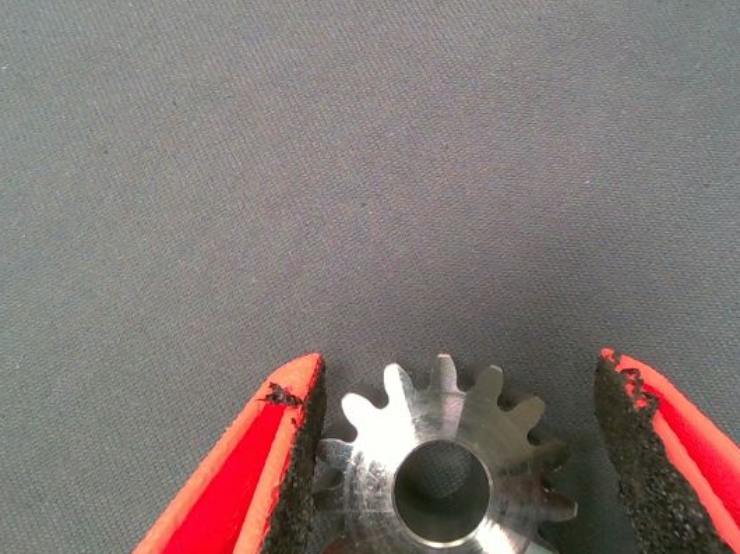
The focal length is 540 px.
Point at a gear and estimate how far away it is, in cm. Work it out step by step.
Position in the image: (446, 437)
Opposite edges: (326, 463), (560, 463)
Size in the image = 560 - 326 = 234 px
True size ~ 3.9 cm
Depth = focal length * true size / size in the image = 540 * 3.9 / 234 = 9.0 cm
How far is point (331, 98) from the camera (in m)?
0.124
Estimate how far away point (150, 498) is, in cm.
10.7
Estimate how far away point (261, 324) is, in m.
0.114
